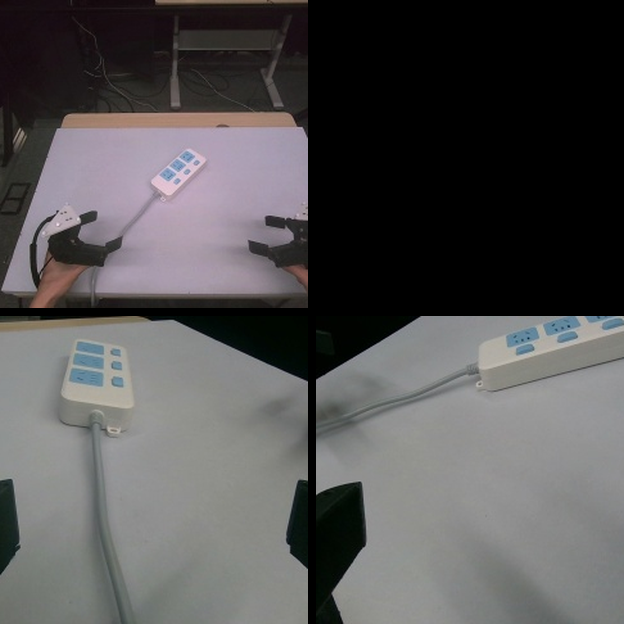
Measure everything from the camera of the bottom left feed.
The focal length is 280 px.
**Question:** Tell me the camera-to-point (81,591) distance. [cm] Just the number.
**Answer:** 15.8

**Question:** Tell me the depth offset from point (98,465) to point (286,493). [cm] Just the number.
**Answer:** 5.2

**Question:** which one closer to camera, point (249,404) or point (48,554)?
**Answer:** point (48,554)

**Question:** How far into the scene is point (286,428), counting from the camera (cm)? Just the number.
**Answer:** 38.5

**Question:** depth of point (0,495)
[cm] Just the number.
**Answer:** 7.4

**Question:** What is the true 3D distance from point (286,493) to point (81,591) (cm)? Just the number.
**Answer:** 21.3

